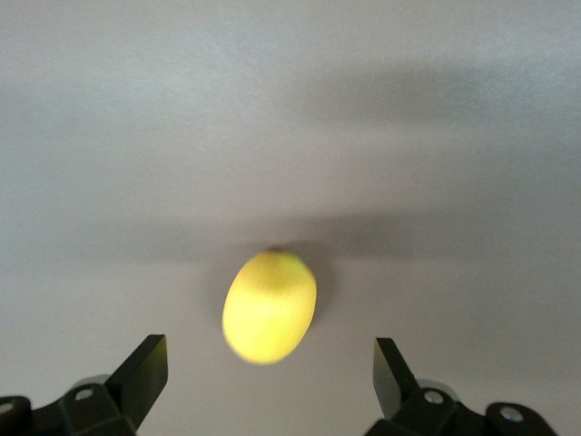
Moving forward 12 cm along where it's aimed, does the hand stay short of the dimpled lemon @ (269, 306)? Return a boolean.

False

